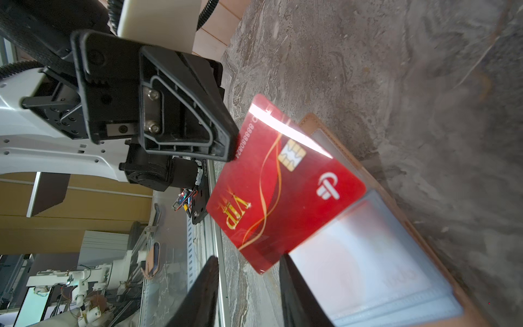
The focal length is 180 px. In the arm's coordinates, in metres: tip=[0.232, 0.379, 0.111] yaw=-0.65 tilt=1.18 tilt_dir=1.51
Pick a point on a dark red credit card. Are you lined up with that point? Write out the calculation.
Dark red credit card: at (282, 184)
Spot straight below the gripper: (258, 264)
Error right in the image ≈ 0.029 m
Error up in the image ≈ 0.033 m
Image right, in the arm's axes = (cos(yaw), sin(yaw)) = (cos(-0.65), sin(-0.65)) = (0.796, -0.605)
Image up, in the arm's axes = (-sin(yaw), cos(yaw)) = (0.605, 0.796)
Move = error right · image right + error up · image up = 0.029 · (0.796, -0.605) + 0.033 · (0.605, 0.796) = (0.043, 0.009) m
Target = tip + move = (0.232, 0.379) + (0.043, 0.009) = (0.275, 0.388) m
Distance to move = √(0.043² + 0.009²) = 0.044 m
Lined up (within 0.02 m)? 0.044 ≥ 0.02, so no
